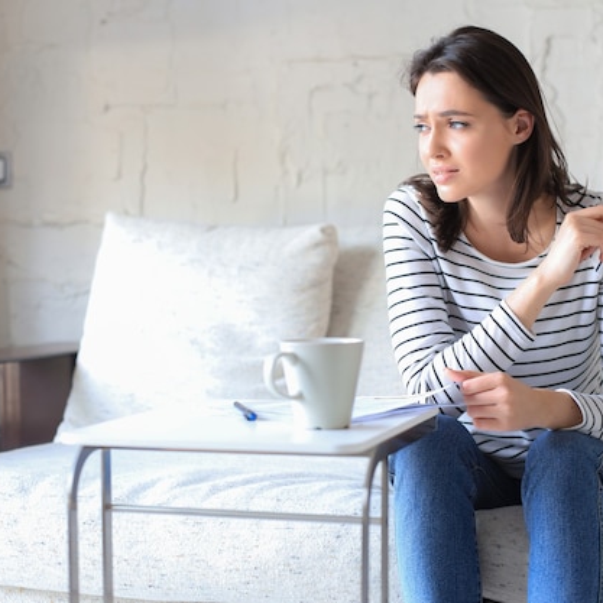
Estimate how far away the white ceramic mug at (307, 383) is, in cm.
227.2
